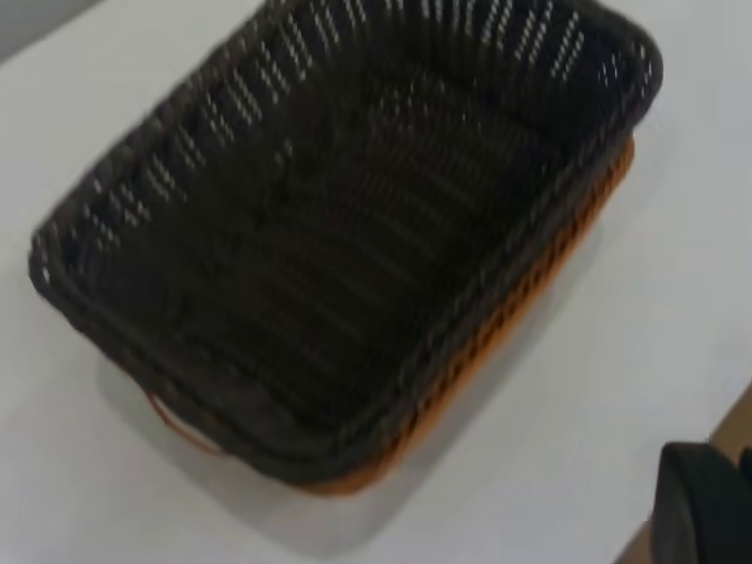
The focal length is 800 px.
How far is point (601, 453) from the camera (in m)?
0.467
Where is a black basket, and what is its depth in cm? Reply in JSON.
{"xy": [352, 222], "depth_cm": 52.4}
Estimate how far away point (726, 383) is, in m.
0.490
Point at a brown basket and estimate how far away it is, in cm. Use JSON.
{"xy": [435, 397], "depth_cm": 39.6}
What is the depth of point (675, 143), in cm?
58.1
